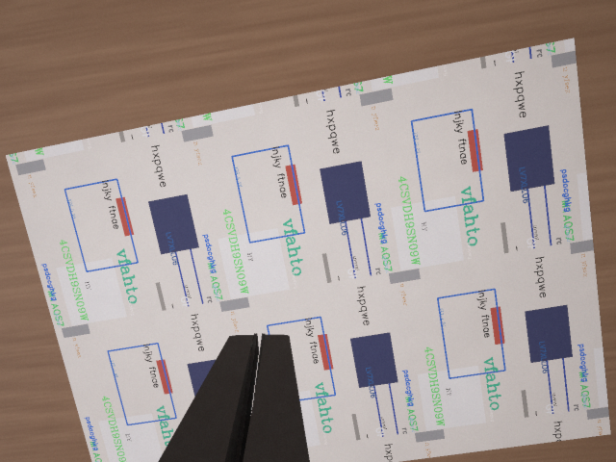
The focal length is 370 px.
**The spot at (187, 328) is how far from the spot at (528, 421)? [cm] Write numbers in words.**
twenty centimetres

**If I drew a straight line from the spot at (423, 408) to the spot at (343, 344), how long would it be? [cm] Write numbers in words.**
six centimetres

**In three-dimensional space, how far apart are the spot at (22, 440) and the spot at (441, 119)? [cm] Write numbers in words.**
thirty centimetres

**distance from camera to the spot at (441, 119)? [cm] Write numbers in words.**
nineteen centimetres

